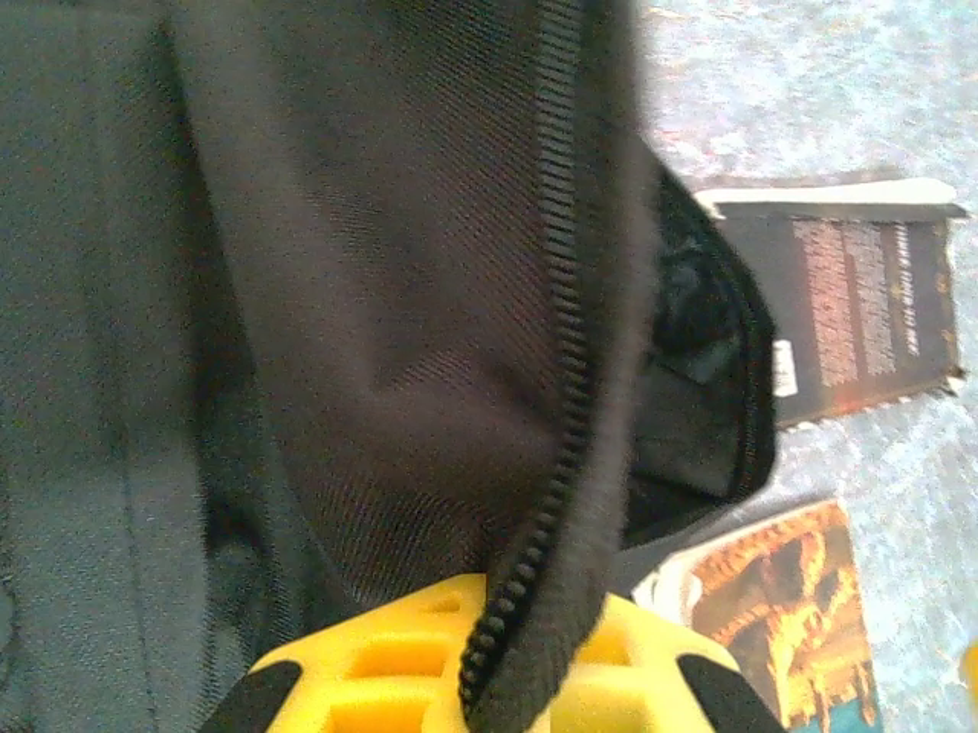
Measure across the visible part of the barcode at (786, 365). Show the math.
Physical size ≈ 3.2 cm
Opposite edges: (786, 341), (786, 396)
Size in pixels = 396 − 341 = 55 px
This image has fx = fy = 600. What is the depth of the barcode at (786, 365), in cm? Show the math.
Depth = focal length × physical size / size in pixels = 600 × 3.2 / 55 = 34.9 cm
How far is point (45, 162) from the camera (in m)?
0.145
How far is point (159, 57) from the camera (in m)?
0.157
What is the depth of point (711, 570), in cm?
30.4
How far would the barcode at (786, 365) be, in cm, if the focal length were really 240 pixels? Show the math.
Depth = focal length × physical size / size in pixels = 240 × 3.2 / 55 = 14.0 cm
